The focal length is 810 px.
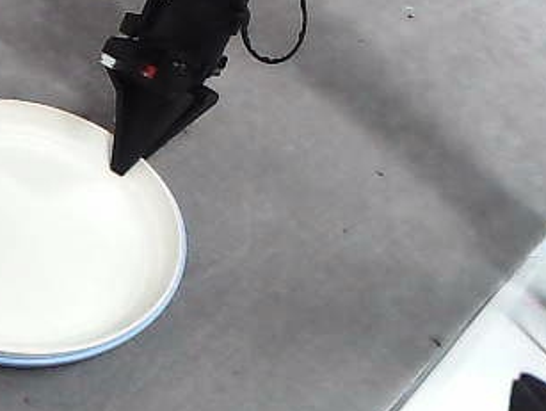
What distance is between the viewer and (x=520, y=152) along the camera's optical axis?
0.761m

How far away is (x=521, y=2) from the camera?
0.963 metres

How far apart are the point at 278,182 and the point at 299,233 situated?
0.171ft

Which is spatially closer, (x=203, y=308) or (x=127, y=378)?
(x=127, y=378)

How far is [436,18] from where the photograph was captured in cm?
88.3

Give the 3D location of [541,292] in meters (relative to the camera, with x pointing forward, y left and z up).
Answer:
(0.637, -0.205, -0.067)

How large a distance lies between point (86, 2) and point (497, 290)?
1.397 feet

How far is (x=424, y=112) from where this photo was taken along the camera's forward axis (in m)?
0.757

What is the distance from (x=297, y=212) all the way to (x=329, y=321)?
0.098 metres

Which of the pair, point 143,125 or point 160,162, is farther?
point 160,162

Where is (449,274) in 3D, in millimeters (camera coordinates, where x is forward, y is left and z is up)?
(623, -133, -53)

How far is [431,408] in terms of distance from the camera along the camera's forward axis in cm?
53.4

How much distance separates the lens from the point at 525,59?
2.883 feet

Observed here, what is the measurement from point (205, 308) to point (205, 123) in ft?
0.598

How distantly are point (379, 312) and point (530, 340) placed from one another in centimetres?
11.5

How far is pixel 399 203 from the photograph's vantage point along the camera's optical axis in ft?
2.164

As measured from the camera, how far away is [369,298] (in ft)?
1.907

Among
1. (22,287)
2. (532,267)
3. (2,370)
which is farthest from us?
(532,267)

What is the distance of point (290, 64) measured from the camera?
74.4 cm

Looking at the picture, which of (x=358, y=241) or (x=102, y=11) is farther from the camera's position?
(x=102, y=11)

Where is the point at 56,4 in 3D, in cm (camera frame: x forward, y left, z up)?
(69.8, 19.0, 17.7)

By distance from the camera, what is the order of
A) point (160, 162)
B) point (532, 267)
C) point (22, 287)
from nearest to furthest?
point (22, 287)
point (160, 162)
point (532, 267)

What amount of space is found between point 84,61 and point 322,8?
279 mm
